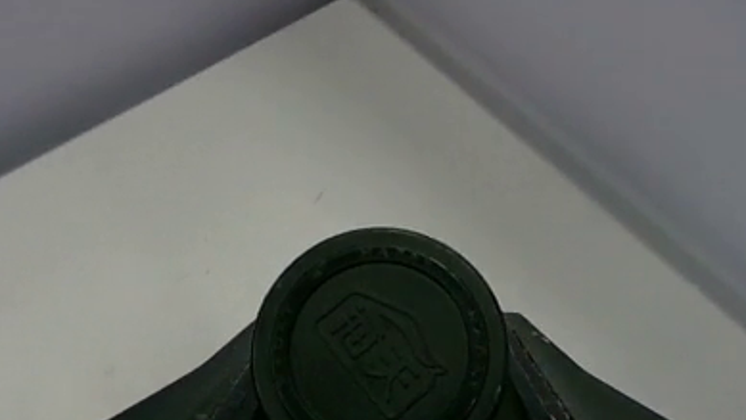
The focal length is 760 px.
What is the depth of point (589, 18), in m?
0.616
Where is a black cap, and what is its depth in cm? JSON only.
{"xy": [380, 332], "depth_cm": 9.2}
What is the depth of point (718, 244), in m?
0.631
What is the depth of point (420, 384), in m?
0.090
